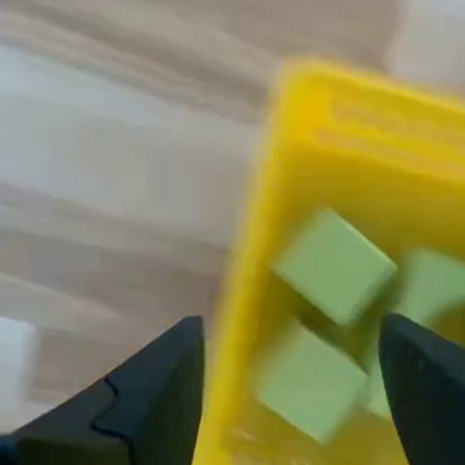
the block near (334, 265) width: 0.033 m
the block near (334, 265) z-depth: 0.167 m
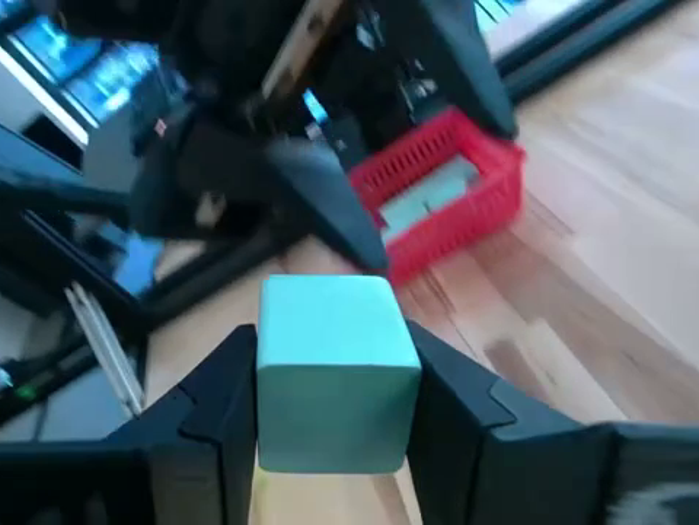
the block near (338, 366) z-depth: 0.081 m
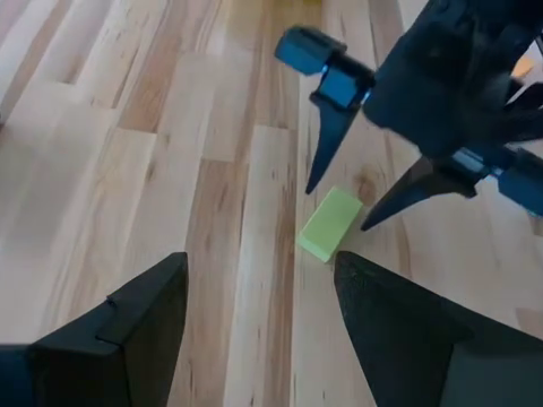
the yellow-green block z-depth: 0.297 m
